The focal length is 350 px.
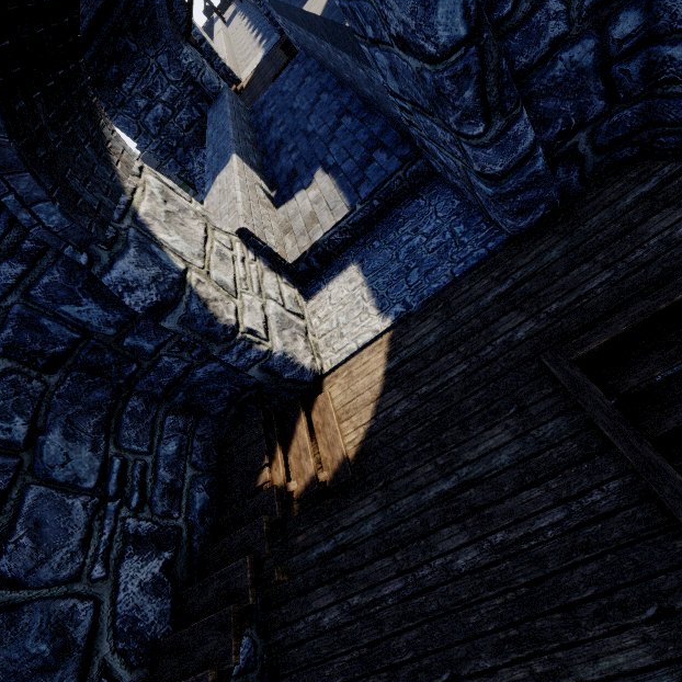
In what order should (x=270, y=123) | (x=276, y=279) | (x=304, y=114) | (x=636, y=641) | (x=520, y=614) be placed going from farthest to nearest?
1. (x=270, y=123)
2. (x=304, y=114)
3. (x=276, y=279)
4. (x=520, y=614)
5. (x=636, y=641)

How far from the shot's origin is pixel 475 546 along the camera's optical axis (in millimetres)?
2902

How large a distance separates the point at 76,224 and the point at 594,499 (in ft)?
14.6

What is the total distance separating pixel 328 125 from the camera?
758 cm

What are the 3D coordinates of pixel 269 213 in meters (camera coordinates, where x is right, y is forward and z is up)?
(-1.36, 6.68, 2.43)

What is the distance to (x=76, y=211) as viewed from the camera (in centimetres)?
279

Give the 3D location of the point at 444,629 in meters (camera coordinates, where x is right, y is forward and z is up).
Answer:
(0.82, 2.78, -2.29)

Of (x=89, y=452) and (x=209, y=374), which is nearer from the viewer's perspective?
(x=89, y=452)

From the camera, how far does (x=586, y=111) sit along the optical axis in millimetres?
3197

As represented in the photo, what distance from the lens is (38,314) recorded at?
3.27 metres

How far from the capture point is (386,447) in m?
3.81

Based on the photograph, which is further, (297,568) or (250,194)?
(250,194)

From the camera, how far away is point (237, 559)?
3.28 meters

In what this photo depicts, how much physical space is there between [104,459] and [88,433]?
1.03 ft

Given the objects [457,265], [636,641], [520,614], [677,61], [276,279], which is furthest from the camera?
[276,279]

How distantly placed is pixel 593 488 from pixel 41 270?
4.76 metres

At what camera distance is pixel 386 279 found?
16.4 feet

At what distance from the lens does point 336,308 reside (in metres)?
5.39

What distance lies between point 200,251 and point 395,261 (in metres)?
2.60

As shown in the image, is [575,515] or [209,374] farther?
[209,374]

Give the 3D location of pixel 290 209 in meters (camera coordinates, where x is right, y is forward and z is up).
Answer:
(-0.99, 6.85, 2.56)

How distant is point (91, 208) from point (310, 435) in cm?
332

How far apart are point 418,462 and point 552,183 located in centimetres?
301
